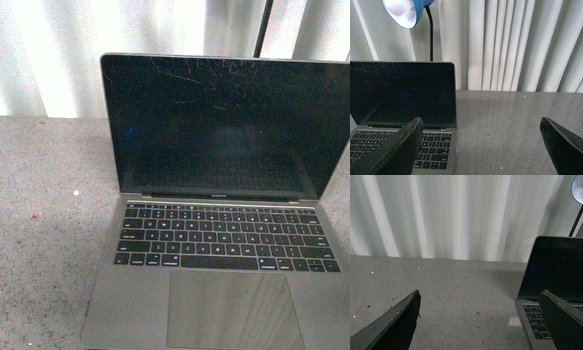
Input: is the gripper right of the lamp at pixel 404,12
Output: Yes.
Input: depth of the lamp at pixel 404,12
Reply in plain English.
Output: The estimated depth of the lamp at pixel 404,12 from the camera is 34.4cm.
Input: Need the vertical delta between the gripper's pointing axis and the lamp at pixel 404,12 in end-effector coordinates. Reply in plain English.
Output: On the wrist cam picture, the lamp at pixel 404,12 is away from where the fingers aim, vertically, by 5.6cm up.
